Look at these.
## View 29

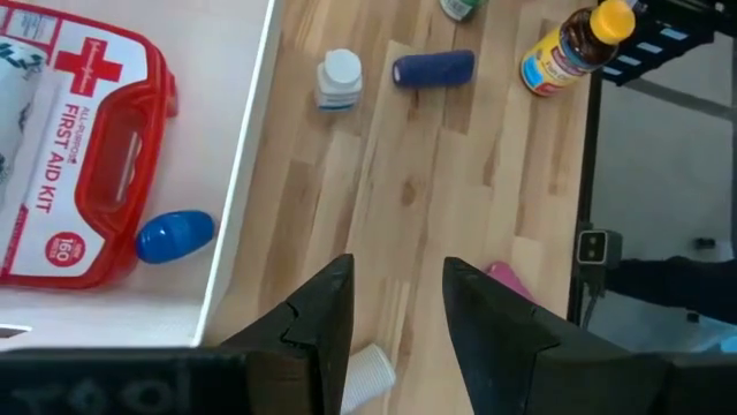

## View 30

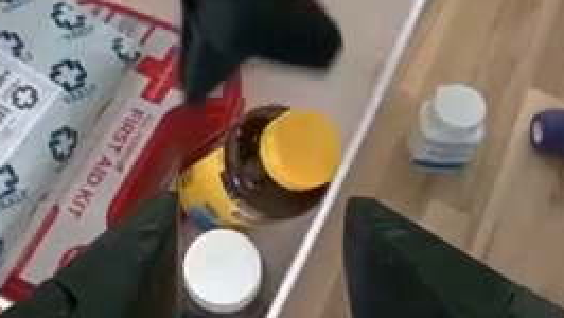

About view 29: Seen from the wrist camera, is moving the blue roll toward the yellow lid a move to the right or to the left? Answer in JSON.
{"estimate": "right"}

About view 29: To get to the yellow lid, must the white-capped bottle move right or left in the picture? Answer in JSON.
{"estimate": "right"}

